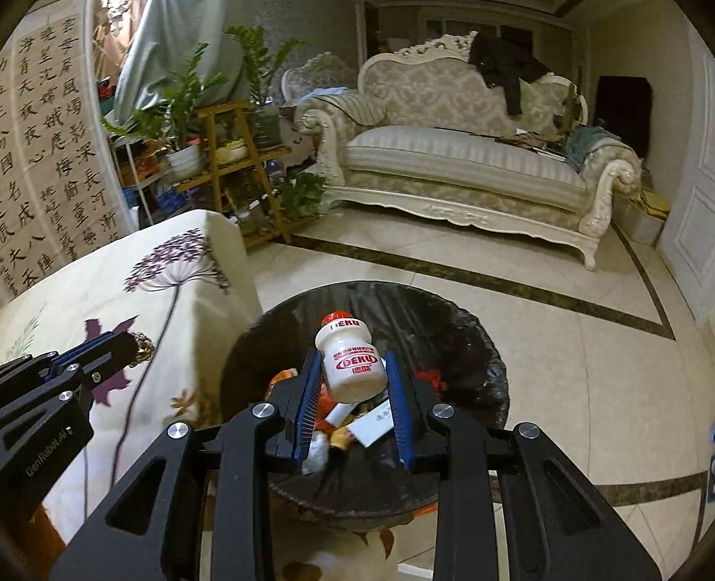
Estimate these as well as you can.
Prompt: Need depth of pixel (227, 70) from the camera.
A) 51.8 cm
B) 219.6 cm
C) 25.1 cm
D) 106.6 cm
Response: D) 106.6 cm

Prompt: Need depth of pixel (168, 84) from the camera.
A) 43.4 cm
B) 86.5 cm
Response: B) 86.5 cm

Prompt: Need depth of pixel (522, 284) from the camera.
A) 232.6 cm
B) 113.1 cm
C) 984.3 cm
D) 478.5 cm
Response: B) 113.1 cm

